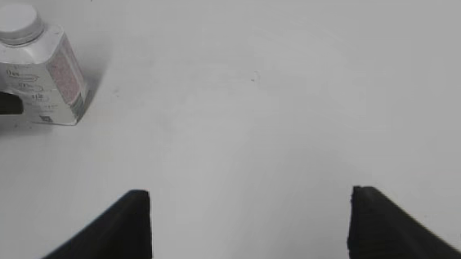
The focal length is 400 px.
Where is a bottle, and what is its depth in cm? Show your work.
Pixel: (42, 76)
Edge pixels: (7, 5), (67, 125)
Apparent size = sqrt((67 - 7)**2 + (125 - 5)**2) = 134 px
Real size ~ 12.9 cm
Distance = focal length * real size / apparent size = 400 * 12.9 / 134 = 38.5 cm
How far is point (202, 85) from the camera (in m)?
0.477
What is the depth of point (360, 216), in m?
0.111
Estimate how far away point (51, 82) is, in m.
0.385
